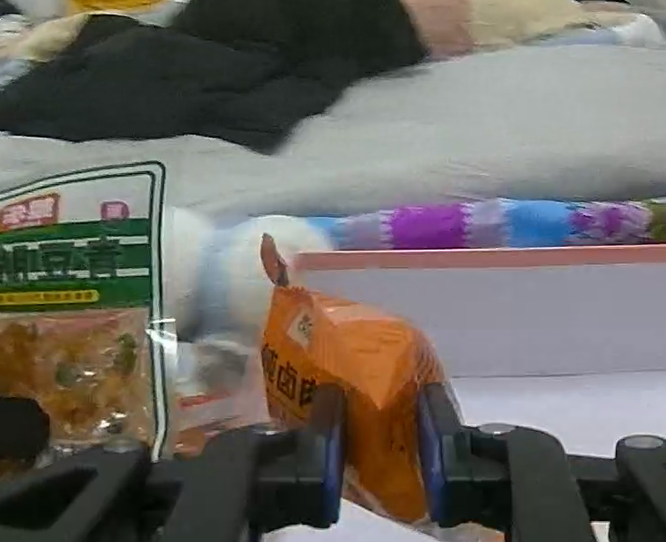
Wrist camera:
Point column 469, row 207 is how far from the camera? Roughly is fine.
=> It's about 64 cm away.
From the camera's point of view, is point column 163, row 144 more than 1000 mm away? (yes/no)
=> No.
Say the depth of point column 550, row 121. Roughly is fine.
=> Around 77 cm.
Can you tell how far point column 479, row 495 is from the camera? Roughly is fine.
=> I'd say 9 cm.
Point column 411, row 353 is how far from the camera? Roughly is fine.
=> Its depth is about 14 cm.
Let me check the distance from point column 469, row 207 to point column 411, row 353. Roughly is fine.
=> Estimated: 52 cm.
